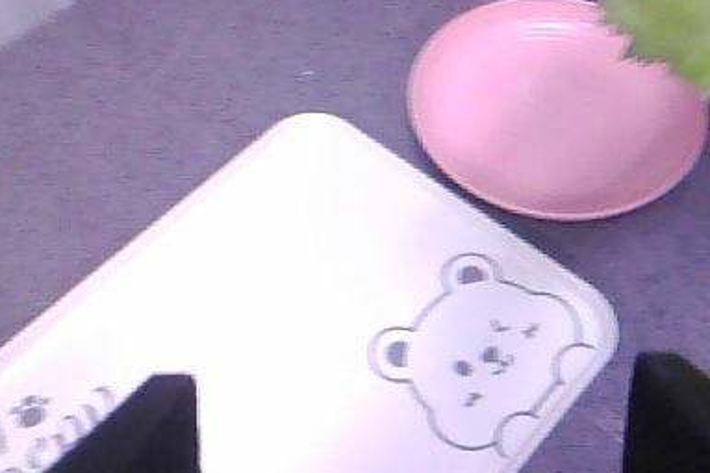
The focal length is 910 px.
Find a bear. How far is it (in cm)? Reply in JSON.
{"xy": [484, 357], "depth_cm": 52.7}
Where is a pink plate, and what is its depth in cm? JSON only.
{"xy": [558, 128], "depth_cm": 63.0}
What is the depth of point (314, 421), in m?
0.506
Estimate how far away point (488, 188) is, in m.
0.587
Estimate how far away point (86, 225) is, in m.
0.595
